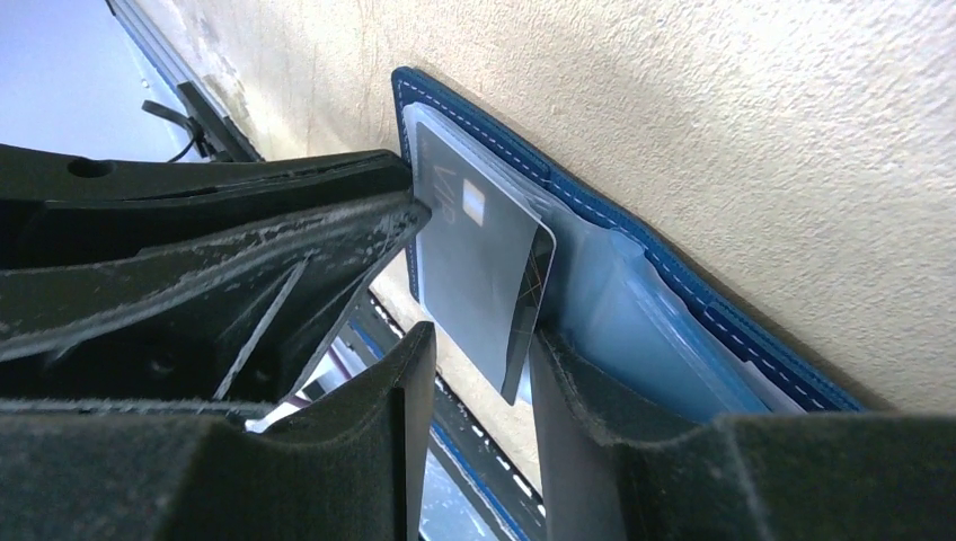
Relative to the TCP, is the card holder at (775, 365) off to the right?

yes

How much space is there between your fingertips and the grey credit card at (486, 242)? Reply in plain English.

The straight-line distance between the gripper tips and the grey credit card at (486, 242) is 3.0 cm.

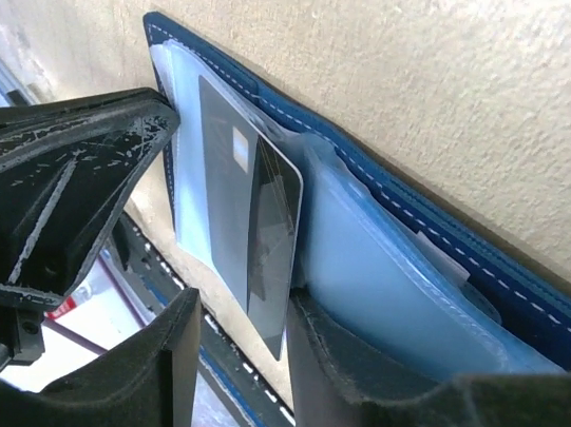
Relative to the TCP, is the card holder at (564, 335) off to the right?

yes

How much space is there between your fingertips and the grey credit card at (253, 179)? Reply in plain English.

The straight-line distance between the gripper tips and the grey credit card at (253, 179) is 4.1 cm.

